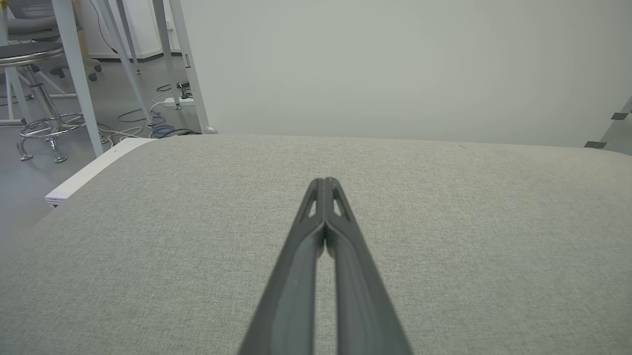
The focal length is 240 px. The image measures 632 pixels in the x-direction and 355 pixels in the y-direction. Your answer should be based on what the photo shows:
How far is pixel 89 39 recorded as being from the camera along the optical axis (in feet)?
7.677

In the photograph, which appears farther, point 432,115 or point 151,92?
point 151,92

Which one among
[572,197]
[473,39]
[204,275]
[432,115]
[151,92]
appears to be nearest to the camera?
[204,275]

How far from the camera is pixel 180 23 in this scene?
1.919ft

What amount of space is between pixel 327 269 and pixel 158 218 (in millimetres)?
208

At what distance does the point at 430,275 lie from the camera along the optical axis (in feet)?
0.739

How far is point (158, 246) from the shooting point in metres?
0.248

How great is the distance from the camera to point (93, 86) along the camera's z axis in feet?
6.378

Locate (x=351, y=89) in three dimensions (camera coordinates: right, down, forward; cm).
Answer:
(9.6, -21.0, 63.7)

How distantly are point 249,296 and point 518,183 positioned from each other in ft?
1.286

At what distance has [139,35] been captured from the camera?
2414mm

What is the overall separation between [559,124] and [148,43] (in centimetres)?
335.1

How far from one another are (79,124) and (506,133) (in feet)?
6.038

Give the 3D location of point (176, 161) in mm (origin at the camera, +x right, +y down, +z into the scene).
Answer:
(-226, -10, 387)

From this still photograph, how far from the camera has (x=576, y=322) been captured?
190mm

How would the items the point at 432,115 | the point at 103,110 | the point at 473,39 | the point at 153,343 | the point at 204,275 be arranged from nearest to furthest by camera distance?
the point at 153,343
the point at 204,275
the point at 473,39
the point at 432,115
the point at 103,110

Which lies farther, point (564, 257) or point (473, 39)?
point (473, 39)

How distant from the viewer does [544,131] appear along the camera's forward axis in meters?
0.654

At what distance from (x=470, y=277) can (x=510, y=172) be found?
9.41 inches

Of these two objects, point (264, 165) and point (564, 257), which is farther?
point (264, 165)

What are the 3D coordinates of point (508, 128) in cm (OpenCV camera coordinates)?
(54.0, -11.0, 65.7)

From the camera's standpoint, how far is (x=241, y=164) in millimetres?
372

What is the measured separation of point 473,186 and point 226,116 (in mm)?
657
